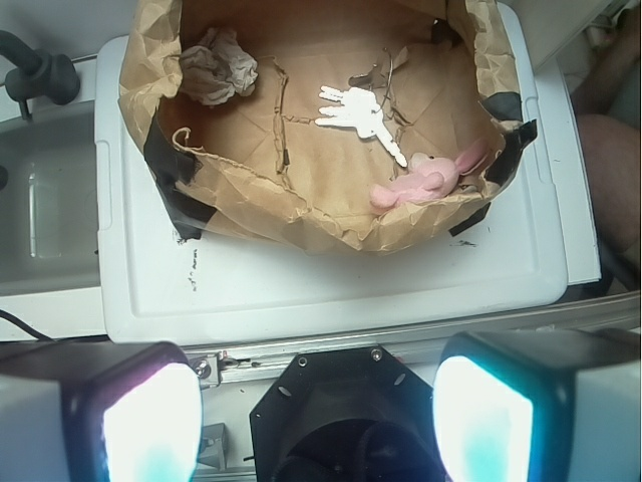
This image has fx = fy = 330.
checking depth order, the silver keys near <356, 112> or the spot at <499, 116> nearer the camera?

I'd say the spot at <499, 116>.

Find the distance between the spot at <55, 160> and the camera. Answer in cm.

31.9 cm from the camera.

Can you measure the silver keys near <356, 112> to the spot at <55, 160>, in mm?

Roughly 302 mm in a straight line.

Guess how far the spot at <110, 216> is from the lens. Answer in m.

The camera is 0.287 m from the spot at <110, 216>.

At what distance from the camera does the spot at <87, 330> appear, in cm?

Around 28.6 cm.

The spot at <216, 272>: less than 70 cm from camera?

yes

